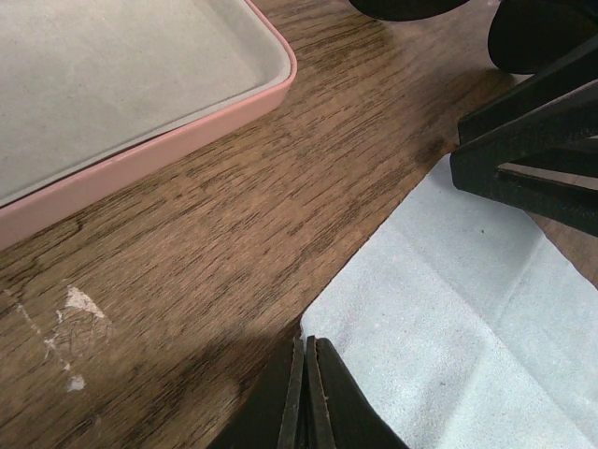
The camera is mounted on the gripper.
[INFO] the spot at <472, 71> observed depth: 7.4 in
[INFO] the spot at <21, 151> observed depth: 3.6 in
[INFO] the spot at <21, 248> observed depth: 3.4 in
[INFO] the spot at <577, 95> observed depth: 4.1 in
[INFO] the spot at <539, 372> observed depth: 5.1 in
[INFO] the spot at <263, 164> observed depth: 4.7 in
